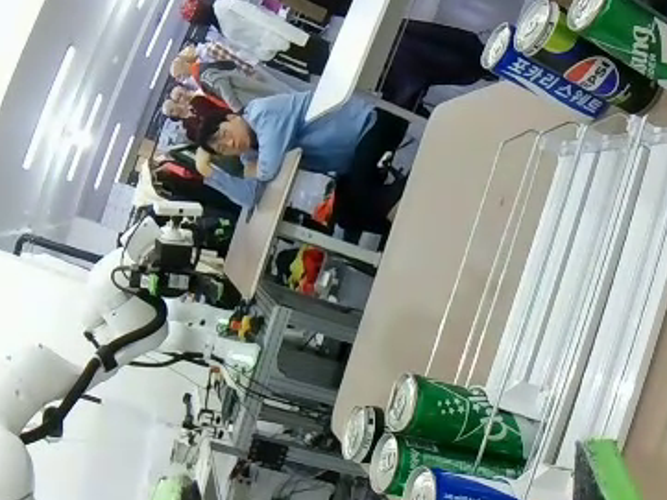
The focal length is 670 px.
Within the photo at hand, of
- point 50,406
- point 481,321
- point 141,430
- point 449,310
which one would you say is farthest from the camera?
point 141,430

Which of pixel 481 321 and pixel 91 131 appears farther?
pixel 91 131

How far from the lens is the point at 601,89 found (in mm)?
563

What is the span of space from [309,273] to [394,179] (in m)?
1.389

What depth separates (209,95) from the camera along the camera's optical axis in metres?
5.293

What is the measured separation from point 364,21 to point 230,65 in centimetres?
322.1

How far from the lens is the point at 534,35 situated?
547 mm

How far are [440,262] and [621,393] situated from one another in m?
0.446

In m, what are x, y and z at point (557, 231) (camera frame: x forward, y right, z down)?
(0.649, 0.224, -0.020)

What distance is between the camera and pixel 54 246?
4444mm

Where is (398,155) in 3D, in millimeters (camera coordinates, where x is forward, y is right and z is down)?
(2905, 277, -413)

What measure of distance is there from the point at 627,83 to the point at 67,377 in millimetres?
872

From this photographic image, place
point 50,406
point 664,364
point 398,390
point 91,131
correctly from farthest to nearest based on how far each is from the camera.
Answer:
point 91,131, point 50,406, point 398,390, point 664,364

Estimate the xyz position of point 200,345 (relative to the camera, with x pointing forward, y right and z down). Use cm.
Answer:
(300.7, -61.3, 42.9)

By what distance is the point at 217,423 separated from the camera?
2912 mm

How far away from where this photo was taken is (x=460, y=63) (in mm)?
2704

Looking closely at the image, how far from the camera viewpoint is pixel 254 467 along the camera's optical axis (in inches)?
133.09

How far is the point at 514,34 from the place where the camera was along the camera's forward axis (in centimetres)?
59.6

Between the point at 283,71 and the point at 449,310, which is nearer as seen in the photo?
the point at 449,310

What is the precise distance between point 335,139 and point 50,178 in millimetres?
3363

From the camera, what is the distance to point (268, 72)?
17.077ft

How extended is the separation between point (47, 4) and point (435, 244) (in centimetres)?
419.4

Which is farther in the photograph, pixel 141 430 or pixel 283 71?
pixel 283 71
